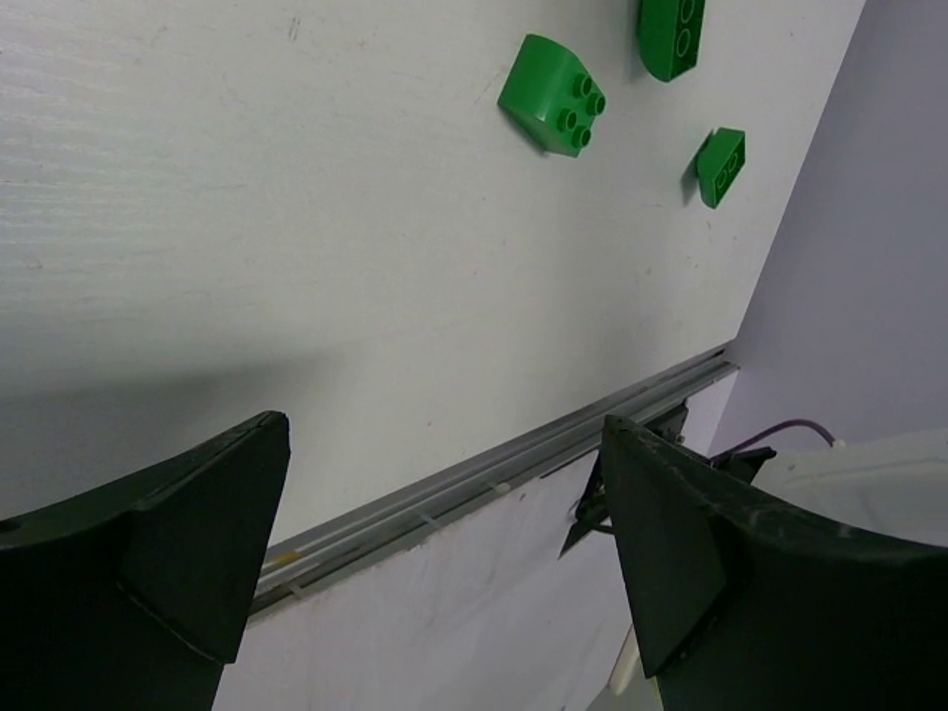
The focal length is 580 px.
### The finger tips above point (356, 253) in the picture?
no

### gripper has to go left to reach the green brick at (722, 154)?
no

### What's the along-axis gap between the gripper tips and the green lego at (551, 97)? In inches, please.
6.5

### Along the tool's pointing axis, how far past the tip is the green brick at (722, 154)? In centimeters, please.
29.6

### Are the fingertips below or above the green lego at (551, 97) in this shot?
below

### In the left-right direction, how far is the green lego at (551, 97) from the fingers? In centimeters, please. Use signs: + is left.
-4.2

